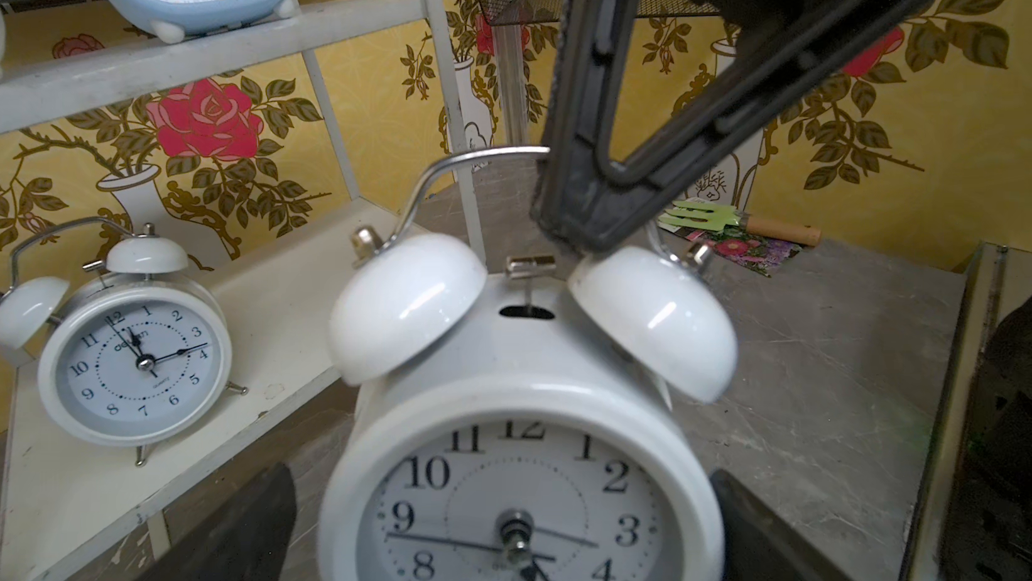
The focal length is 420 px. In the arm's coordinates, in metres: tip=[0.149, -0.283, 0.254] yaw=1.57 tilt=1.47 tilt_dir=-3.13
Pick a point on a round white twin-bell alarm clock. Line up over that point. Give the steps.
Round white twin-bell alarm clock: at (136, 354)
Where the gripper would land: (485, 491)
Offset right in the picture ≈ -0.177 m
Offset up in the picture ≈ 0.095 m
Picture right, in the arm's axes = (cos(yaw), sin(yaw)) = (cos(1.57), sin(1.57)) = (0.001, 1.000)
Picture up, in the arm's axes = (-sin(yaw), cos(yaw)) = (-1.000, 0.001)
Move = offset right × picture right + offset up × picture up = -0.177 × (0.001, 1.000) + 0.095 × (-1.000, 0.001) = (-0.095, -0.177) m
Goal = tip + move = (0.149, -0.283) + (-0.095, -0.177) = (0.054, -0.460) m
Distance to move = √((-0.095)² + (-0.177)²) = 0.201 m
Lined up to begin with (within 0.02 m)? 0.201 ≥ 0.02, so no
